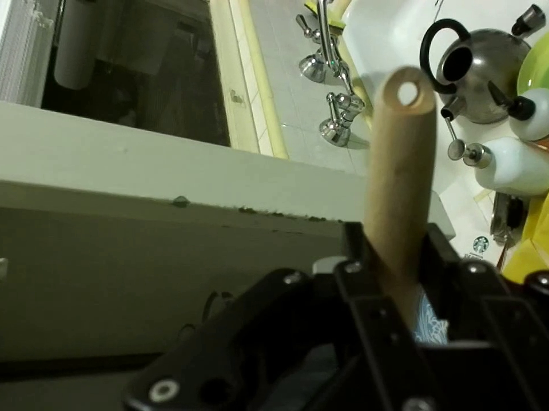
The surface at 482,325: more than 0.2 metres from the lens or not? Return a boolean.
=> false
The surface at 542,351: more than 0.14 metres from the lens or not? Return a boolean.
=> false
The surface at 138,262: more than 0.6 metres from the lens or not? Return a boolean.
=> false
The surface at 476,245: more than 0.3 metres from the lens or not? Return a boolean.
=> true
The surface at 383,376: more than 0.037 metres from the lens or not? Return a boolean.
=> true
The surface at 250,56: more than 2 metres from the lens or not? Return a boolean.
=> false
